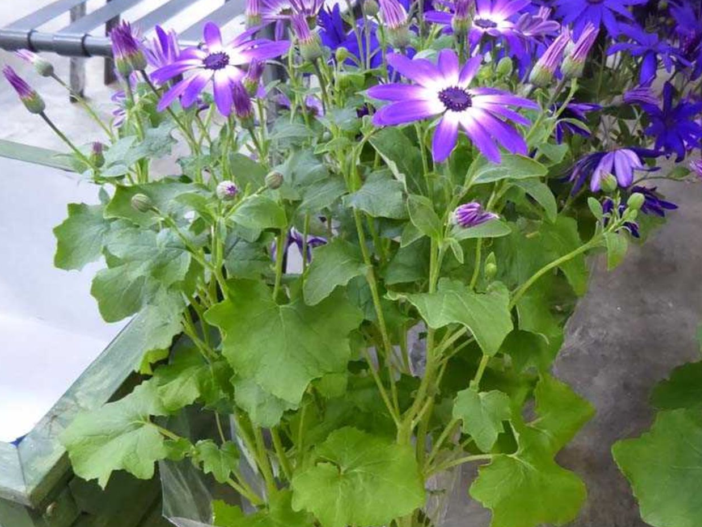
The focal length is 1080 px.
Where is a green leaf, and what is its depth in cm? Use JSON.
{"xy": [701, 477], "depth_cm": 86.2}
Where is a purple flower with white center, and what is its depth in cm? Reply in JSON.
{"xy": [452, 104], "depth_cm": 64.5}
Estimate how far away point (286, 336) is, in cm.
75.6
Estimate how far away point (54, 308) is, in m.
1.401
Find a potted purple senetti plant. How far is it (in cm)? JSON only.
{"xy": [368, 285], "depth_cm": 81.8}
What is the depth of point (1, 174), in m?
1.335
